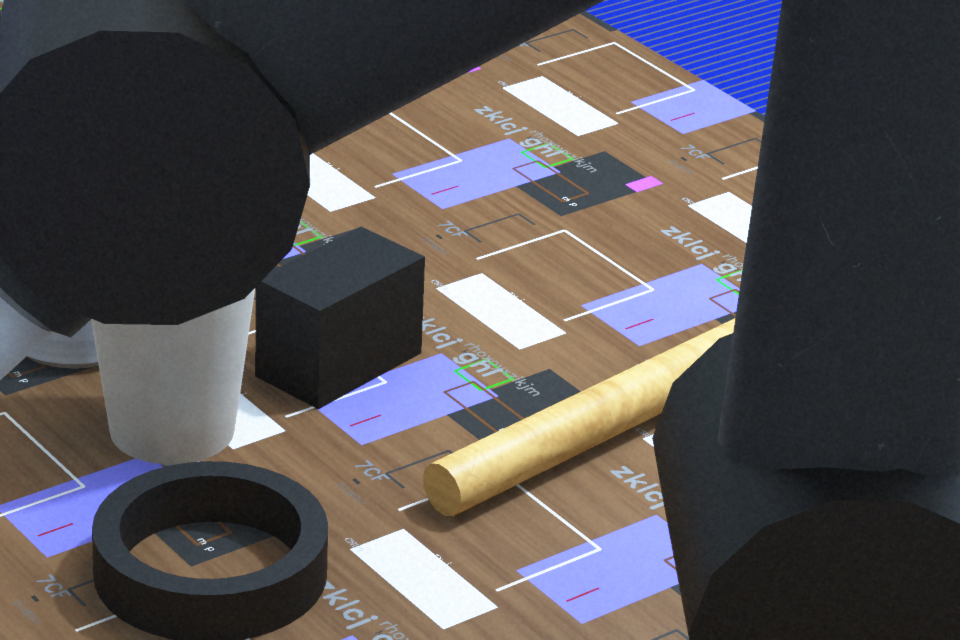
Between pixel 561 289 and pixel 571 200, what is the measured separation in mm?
94

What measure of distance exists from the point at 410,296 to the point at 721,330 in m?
0.147

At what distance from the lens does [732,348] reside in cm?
96.2

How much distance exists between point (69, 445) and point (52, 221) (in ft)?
1.451

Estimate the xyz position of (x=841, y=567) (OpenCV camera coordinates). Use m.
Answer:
(0.112, 0.076, 0.936)

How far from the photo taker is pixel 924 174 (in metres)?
0.886

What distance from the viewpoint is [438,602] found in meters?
1.270

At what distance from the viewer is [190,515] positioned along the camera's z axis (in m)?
1.311

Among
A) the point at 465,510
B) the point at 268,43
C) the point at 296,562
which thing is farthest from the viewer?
the point at 465,510

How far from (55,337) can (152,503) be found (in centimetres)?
14.0

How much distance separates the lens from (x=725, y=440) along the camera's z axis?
0.972m

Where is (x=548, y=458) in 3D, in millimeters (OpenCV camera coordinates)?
(30, 61, 1344)

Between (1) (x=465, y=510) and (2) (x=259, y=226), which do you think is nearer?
(2) (x=259, y=226)

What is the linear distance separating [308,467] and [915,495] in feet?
1.555

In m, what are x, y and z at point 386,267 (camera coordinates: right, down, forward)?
(-0.043, -0.024, 1.406)

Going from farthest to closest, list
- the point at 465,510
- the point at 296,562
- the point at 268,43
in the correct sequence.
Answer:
the point at 465,510 > the point at 296,562 > the point at 268,43

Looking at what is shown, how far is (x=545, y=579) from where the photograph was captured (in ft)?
4.226

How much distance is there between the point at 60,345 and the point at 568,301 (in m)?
0.254

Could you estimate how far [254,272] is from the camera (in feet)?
3.097

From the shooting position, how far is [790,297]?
920 mm

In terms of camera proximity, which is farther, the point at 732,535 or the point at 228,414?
the point at 228,414

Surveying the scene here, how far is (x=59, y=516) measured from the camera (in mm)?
1313
